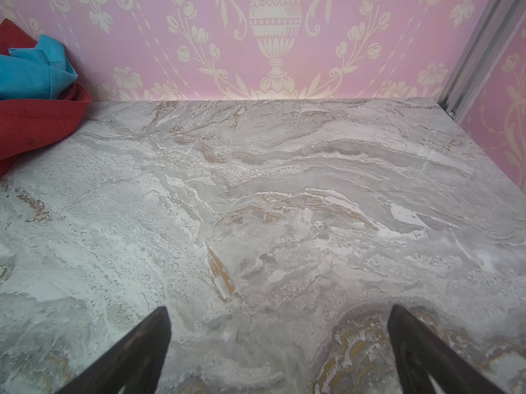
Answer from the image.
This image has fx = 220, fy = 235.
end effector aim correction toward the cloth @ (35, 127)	left by 31.1 centimeters, up by 2.8 centimeters
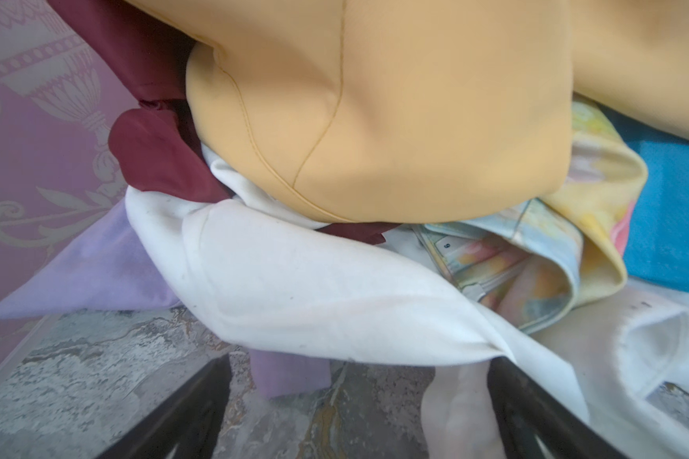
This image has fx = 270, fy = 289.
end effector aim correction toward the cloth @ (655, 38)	right by 12.1 centimeters, up by 10.0 centimeters
